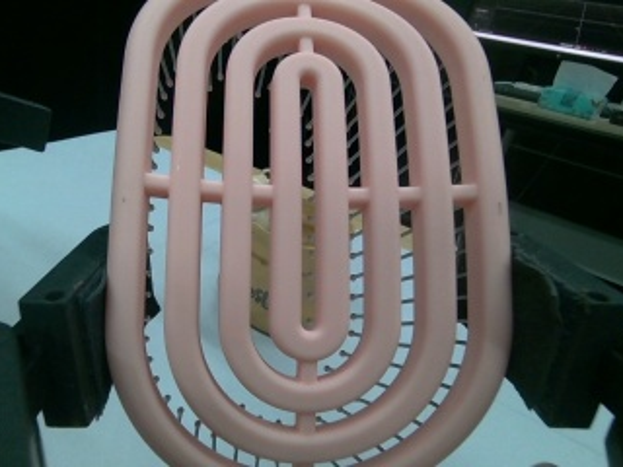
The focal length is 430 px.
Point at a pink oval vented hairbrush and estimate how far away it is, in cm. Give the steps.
Position in the image: (361, 386)
Endpoints: (111, 233), (507, 233)
Apparent size = 507 - 111 = 396 px
Physical size ≈ 6.9 cm
Depth = focal length × physical size / apparent size = 430 × 6.9 / 396 = 7.5 cm
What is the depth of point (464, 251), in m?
0.076
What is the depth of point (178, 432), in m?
0.077
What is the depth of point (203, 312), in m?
0.301
